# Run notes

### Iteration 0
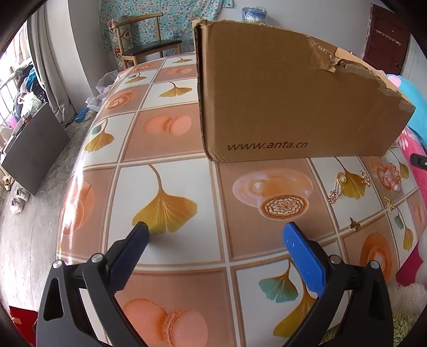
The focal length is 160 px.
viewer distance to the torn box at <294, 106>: 10 cm.
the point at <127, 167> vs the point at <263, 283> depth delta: 5 cm.

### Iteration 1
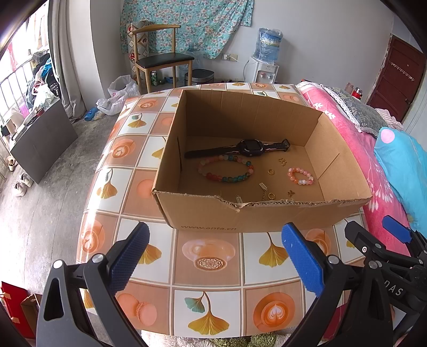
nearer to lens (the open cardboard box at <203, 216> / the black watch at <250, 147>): The open cardboard box.
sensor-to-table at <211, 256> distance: 21 cm.
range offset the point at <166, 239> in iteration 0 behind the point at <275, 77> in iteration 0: 3 cm.
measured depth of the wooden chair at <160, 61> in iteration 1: 92 cm.
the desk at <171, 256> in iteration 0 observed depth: 10 cm.
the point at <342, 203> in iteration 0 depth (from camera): 12 cm.
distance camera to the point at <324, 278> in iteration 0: 5 cm.
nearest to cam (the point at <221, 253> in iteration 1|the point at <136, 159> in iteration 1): The point at <221, 253> in iteration 1.
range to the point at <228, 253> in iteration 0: 10 cm.
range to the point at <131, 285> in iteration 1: 17 cm.
